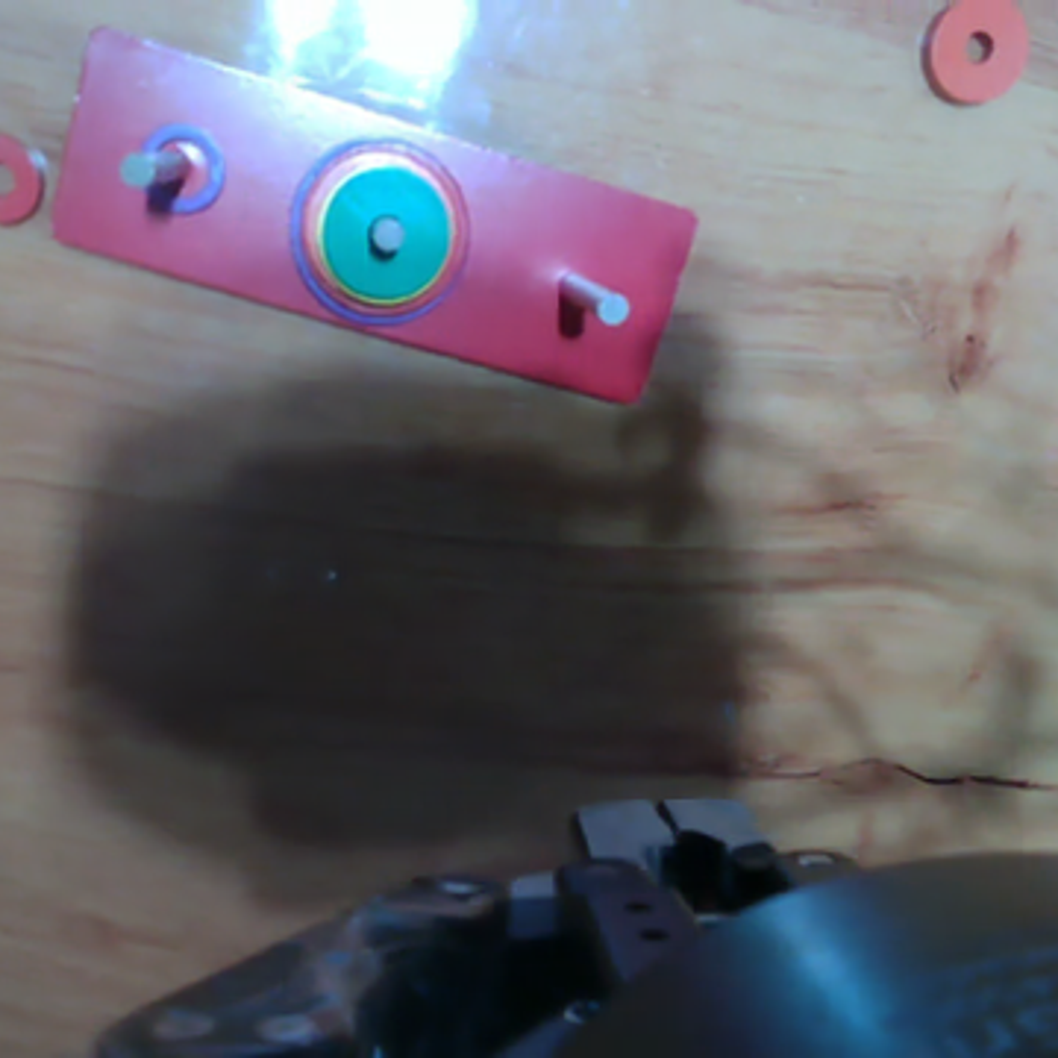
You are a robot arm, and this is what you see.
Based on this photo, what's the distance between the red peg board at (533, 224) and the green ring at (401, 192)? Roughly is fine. My estimate is 6cm.
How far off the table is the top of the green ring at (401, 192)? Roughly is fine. Its top is 5cm up.
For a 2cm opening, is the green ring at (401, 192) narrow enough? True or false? False
